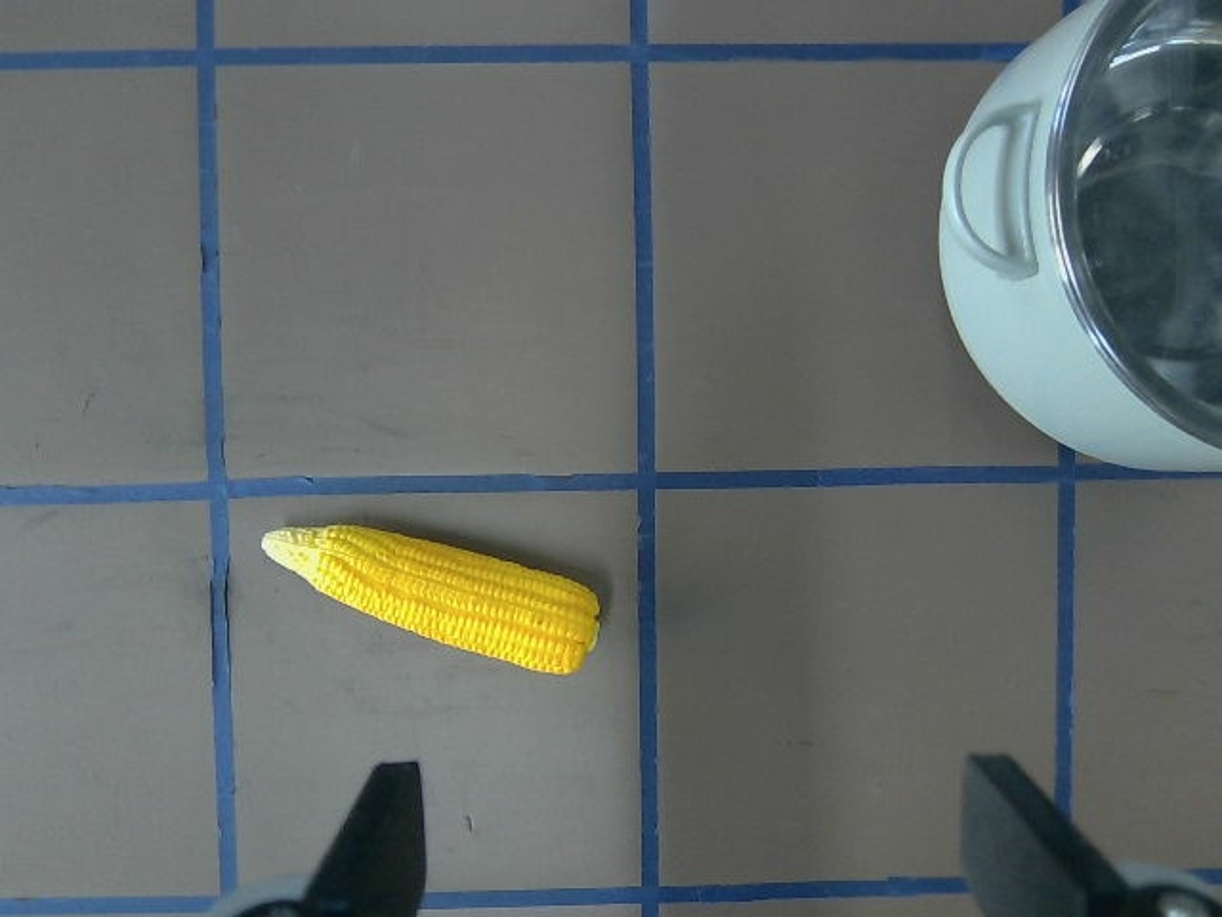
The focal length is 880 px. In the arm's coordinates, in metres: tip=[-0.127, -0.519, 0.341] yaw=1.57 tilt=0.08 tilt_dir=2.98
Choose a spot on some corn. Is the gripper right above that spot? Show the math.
Corn: pixel (531, 619)
Where the gripper would land: (630, 550)
Error right in the image ≈ -0.052 m
Error up in the image ≈ -0.030 m
Image right, in the arm's axes = (cos(yaw), sin(yaw)) = (cos(1.57), sin(1.57)) = (0.001, 1.000)
Image up, in the arm's axes = (-sin(yaw), cos(yaw)) = (-1.000, 0.001)
Move = error right × image right + error up × image up = -0.052 × (0.001, 1.000) + (-0.030) × (-1.000, 0.001) = (0.030, -0.052) m
Goal = tip + move = (-0.127, -0.519) + (0.030, -0.052) = (-0.097, -0.571) m
Distance to move = √(0.030² + (-0.052)²) = 0.060 m
Lined up (within 0.02 m)? 0.060 ≥ 0.02, so no
